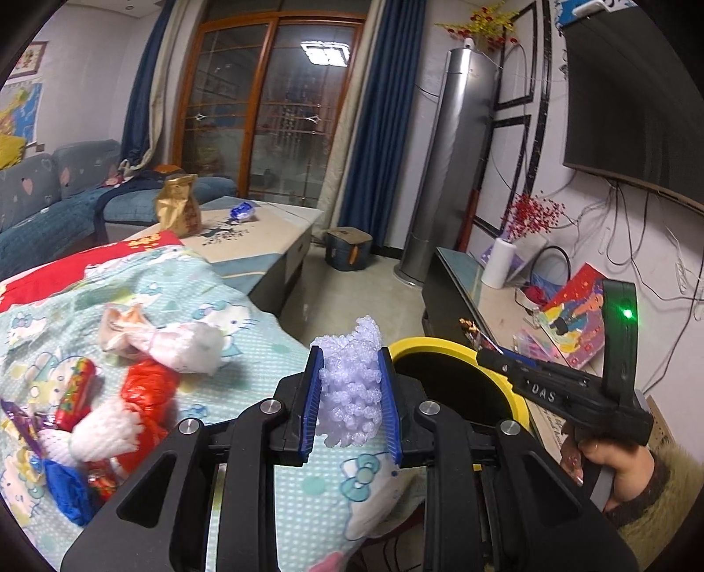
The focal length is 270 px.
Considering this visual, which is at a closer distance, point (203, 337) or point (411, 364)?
point (203, 337)

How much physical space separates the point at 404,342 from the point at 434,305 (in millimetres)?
819

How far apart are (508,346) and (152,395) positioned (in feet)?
2.509

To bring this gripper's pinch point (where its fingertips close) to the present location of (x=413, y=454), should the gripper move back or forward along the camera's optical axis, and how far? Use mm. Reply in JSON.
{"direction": "back", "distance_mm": 69}

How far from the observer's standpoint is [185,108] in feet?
5.968

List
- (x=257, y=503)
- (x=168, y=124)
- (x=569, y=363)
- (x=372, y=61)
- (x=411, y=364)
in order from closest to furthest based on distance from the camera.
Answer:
(x=257, y=503) → (x=411, y=364) → (x=569, y=363) → (x=372, y=61) → (x=168, y=124)

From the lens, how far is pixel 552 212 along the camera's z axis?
0.760 m

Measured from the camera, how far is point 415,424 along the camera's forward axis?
7.1cm

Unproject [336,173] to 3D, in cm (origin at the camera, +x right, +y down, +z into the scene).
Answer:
(-10.0, -85.4, 187.2)

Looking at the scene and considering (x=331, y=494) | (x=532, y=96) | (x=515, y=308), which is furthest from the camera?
(x=532, y=96)

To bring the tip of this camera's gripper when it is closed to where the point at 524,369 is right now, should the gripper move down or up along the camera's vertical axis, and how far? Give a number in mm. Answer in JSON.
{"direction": "down", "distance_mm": 21}

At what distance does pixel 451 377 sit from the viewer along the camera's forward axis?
0.479 meters

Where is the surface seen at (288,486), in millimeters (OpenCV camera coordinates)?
(-48, 156, 167)

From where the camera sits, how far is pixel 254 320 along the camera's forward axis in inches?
13.62

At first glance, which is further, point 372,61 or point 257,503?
point 372,61

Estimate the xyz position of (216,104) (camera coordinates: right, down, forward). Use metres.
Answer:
(-1.260, -1.735, 1.867)

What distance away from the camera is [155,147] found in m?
1.730

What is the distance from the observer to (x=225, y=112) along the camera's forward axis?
1917 millimetres

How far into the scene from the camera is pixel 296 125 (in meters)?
2.037

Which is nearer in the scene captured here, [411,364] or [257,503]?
[257,503]

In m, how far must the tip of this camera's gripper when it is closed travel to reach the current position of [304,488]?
0.133

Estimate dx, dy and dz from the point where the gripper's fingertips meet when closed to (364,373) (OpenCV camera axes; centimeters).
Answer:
(0.6, 0.0, -2.3)

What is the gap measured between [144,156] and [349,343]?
8.971 feet

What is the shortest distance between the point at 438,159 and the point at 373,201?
60.4 cm

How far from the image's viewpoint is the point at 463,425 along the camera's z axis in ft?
0.213

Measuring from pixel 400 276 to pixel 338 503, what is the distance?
1.833 metres

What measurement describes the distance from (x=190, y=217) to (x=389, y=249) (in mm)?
1618
